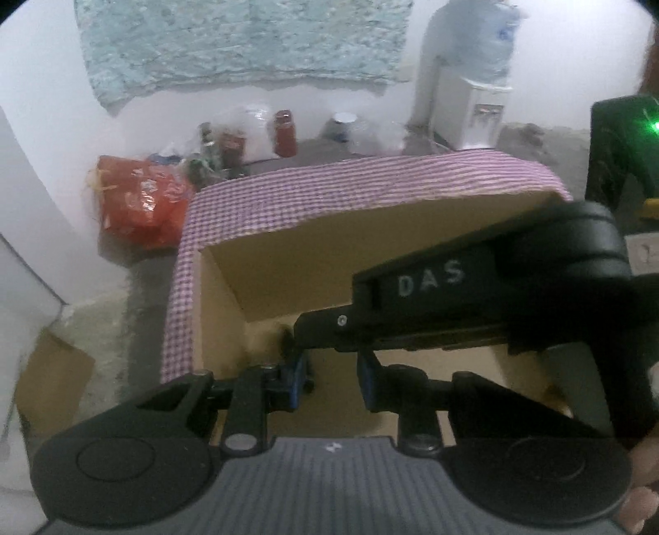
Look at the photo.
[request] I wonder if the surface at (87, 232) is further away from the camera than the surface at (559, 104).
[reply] no
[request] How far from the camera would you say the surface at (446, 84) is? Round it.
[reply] 1.1 meters
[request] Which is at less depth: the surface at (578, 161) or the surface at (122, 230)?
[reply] the surface at (122, 230)
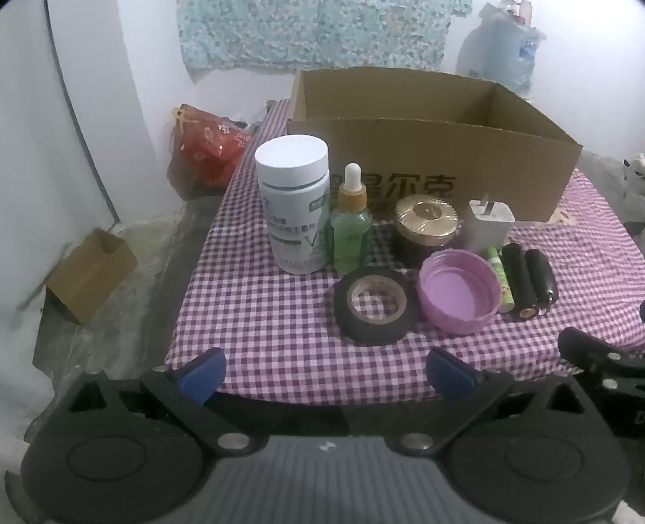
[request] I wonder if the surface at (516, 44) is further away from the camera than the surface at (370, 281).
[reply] yes
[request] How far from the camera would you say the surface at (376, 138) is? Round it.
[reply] 0.3 meters
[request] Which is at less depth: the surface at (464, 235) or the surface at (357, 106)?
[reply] the surface at (464, 235)
